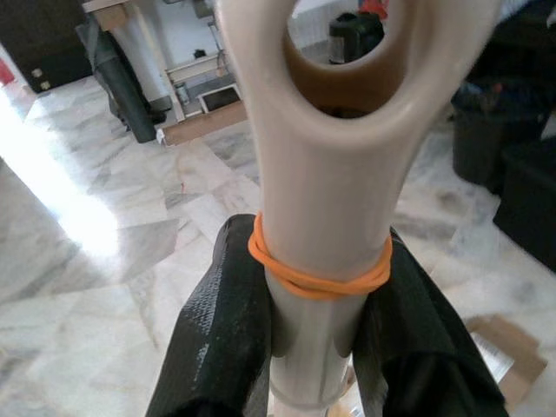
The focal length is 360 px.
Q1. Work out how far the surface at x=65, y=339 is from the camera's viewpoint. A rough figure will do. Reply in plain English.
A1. The camera is 107 centimetres from the surface at x=65, y=339.

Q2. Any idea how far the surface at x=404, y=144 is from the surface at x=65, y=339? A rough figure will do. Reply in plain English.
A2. About 128 centimetres apart.

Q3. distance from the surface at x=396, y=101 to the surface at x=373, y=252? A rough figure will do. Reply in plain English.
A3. Approximately 3 centimetres.

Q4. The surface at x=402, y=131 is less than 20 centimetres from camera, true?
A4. yes

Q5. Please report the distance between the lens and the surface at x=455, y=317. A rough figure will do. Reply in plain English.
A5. About 7 centimetres from the camera.

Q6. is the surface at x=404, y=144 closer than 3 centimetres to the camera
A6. no

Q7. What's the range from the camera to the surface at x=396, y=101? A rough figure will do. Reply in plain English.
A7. Its depth is about 7 centimetres.

